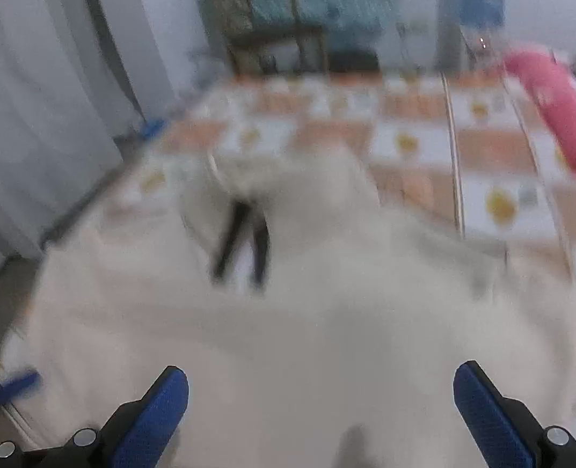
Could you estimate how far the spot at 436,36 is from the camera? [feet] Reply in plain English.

Maybe 5.0 feet.

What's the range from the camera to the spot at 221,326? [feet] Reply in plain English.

0.7 feet, roughly.

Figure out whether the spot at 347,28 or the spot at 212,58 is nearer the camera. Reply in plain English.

The spot at 347,28 sits closer.

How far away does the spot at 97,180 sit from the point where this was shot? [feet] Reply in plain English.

Its depth is about 4.6 feet.

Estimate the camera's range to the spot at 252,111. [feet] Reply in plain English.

Looks like 1.6 feet.

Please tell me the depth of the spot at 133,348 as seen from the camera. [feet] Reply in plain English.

0.7 feet or so.

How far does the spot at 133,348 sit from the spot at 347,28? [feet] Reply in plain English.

That's roughly 6.3 feet.

